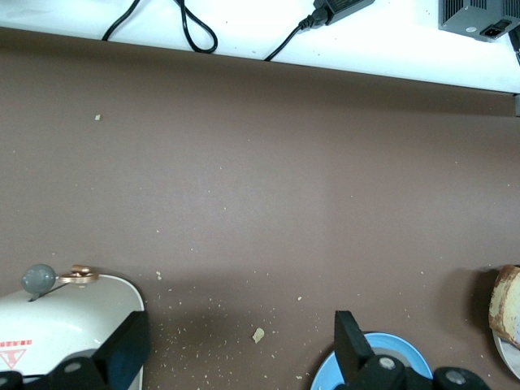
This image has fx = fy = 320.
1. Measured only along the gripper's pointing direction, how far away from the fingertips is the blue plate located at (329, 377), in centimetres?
25.3
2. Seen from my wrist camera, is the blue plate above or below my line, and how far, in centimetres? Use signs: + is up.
-21.0
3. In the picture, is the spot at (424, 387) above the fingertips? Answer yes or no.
No.
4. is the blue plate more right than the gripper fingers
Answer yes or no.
Yes.
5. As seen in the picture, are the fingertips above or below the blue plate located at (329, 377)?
Above.
